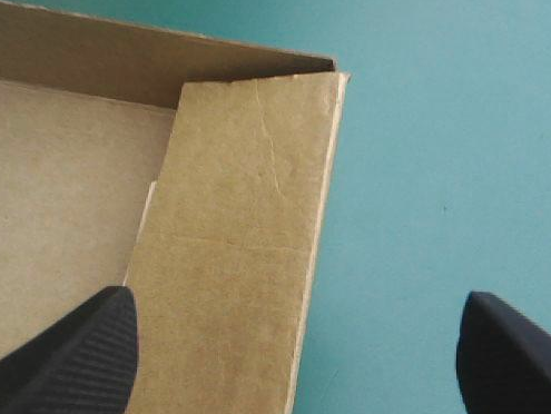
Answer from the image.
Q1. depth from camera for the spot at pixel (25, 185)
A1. Its depth is about 355 mm.

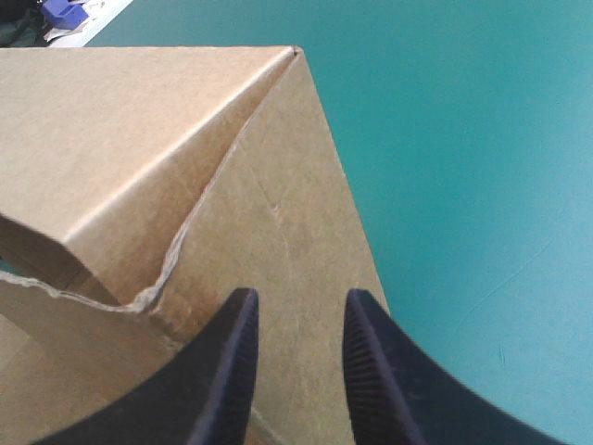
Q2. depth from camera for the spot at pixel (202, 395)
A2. Its depth is about 72 mm.

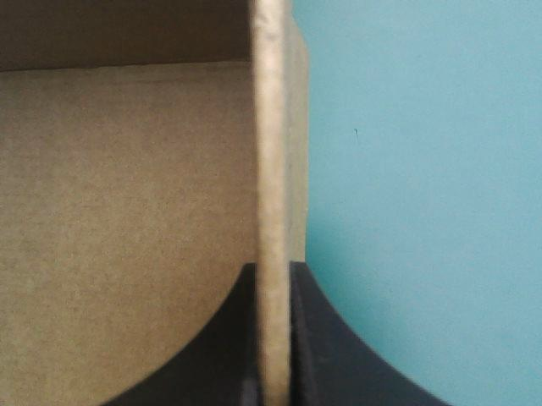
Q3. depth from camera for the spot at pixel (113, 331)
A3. Its depth is about 154 mm.

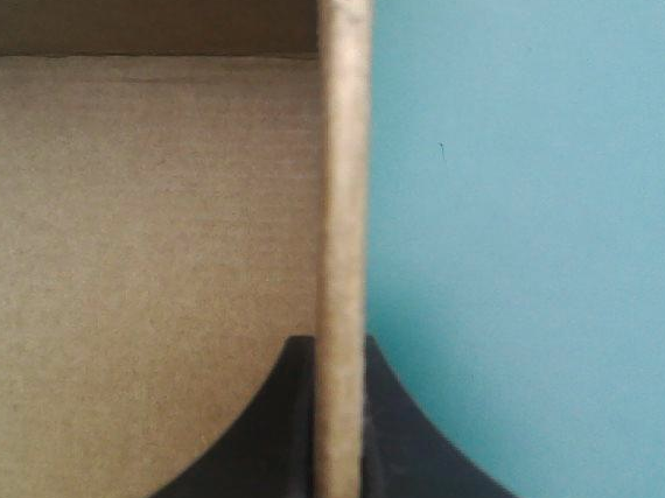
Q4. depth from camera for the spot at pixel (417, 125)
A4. Its depth is about 385 mm.

